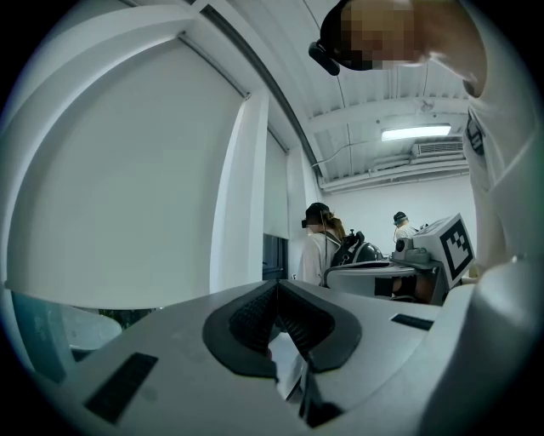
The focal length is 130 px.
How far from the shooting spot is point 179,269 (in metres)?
0.409

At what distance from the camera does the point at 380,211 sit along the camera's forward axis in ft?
6.990

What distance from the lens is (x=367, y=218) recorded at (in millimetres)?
2233

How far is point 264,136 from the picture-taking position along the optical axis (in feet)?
2.403

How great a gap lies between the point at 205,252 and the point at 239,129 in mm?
832

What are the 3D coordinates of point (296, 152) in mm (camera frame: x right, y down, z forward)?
(301, -886, 1608)

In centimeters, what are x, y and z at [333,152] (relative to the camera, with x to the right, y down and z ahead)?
(107.4, -118.2, 204.4)

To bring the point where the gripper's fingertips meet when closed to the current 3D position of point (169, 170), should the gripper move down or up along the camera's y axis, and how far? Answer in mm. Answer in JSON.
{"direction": "up", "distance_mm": 247}

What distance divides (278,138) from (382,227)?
2433mm

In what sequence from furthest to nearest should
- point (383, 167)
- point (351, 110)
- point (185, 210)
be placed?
1. point (383, 167)
2. point (351, 110)
3. point (185, 210)

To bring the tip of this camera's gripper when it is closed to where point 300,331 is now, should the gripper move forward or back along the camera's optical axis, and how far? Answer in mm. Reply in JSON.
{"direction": "back", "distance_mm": 39}

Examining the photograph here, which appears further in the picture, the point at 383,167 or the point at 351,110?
the point at 383,167

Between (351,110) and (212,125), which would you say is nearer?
(212,125)

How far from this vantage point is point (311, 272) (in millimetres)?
656

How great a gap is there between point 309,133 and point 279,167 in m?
0.727

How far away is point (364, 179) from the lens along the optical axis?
6.952 ft

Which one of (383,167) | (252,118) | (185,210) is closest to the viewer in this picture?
(185,210)

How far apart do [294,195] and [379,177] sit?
186.8 cm

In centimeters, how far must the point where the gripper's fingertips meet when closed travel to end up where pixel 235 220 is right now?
47.7

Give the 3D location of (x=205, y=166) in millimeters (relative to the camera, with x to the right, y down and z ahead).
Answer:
(-344, -261, 573)

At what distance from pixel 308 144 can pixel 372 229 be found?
6.471ft

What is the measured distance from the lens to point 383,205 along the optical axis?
2112 mm

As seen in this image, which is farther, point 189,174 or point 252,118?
point 252,118

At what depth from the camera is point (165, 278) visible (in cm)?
35.6

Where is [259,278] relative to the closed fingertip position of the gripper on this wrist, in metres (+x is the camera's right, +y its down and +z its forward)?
(-0.066, 0.190, 0.385)

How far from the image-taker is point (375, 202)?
2.218 metres

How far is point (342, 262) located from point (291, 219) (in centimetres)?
78.6
